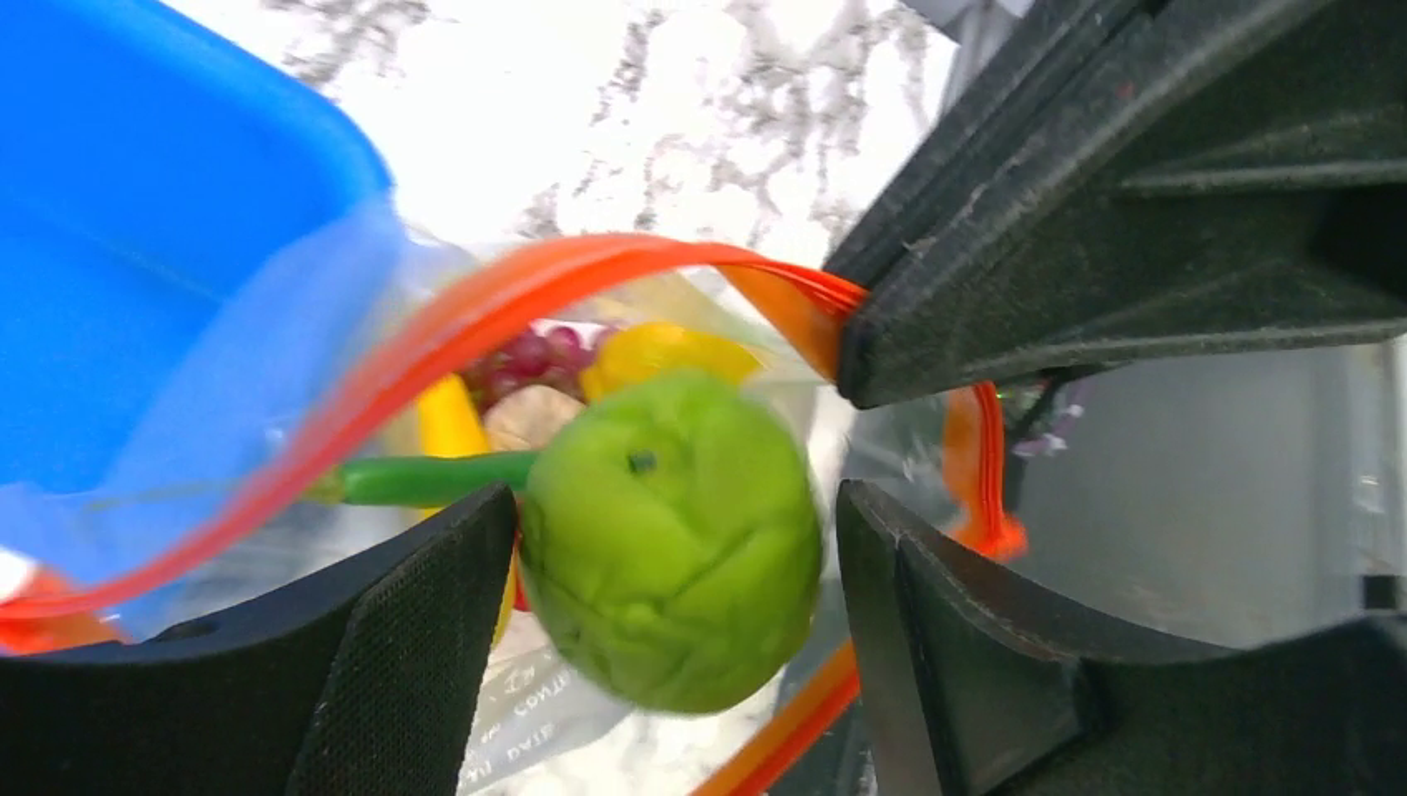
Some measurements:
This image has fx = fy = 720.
The estimated width of the lime is 5.9 centimetres.
In this image, the depth of the lime is roughly 12.2 centimetres.
